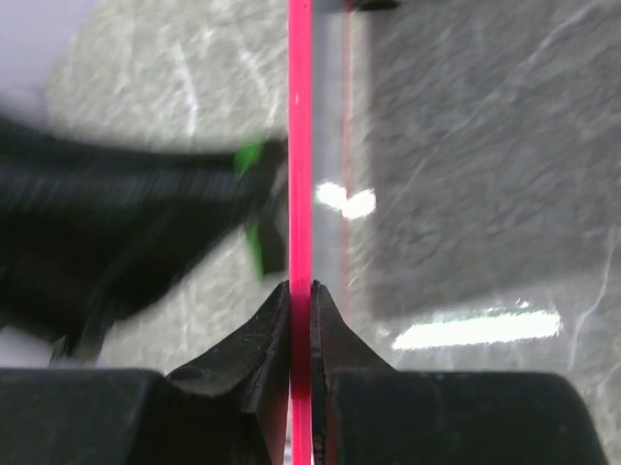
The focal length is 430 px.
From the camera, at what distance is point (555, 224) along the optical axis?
31.1 centimetres

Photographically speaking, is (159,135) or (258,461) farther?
(159,135)

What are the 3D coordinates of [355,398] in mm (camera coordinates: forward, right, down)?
(32, 3, 13)

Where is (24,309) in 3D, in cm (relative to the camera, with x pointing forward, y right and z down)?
(15.2, -10.1, 2.7)

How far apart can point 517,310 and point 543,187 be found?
0.320ft

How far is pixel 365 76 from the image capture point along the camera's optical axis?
399mm

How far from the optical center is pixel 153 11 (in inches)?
23.95

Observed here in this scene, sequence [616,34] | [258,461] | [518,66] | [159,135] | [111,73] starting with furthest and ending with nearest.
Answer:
[111,73] → [159,135] → [518,66] → [616,34] → [258,461]

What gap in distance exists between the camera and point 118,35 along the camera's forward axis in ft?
2.220

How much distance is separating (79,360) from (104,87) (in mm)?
681

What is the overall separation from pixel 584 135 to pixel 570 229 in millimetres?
65

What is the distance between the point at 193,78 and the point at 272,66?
0.472ft

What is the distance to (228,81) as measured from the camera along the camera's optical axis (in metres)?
0.523

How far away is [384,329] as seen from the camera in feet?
1.370

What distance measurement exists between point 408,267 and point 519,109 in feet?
0.523

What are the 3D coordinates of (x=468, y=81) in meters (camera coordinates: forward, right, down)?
(0.339, 0.125, -0.119)

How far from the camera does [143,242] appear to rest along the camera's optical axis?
0.162m

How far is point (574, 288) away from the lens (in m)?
0.307

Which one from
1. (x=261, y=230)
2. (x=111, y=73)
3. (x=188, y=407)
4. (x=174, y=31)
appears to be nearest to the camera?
(x=188, y=407)

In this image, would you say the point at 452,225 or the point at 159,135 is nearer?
the point at 452,225

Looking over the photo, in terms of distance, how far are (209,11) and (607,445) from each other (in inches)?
23.20

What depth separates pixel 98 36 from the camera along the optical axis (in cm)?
72.0

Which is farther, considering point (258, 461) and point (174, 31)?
point (174, 31)
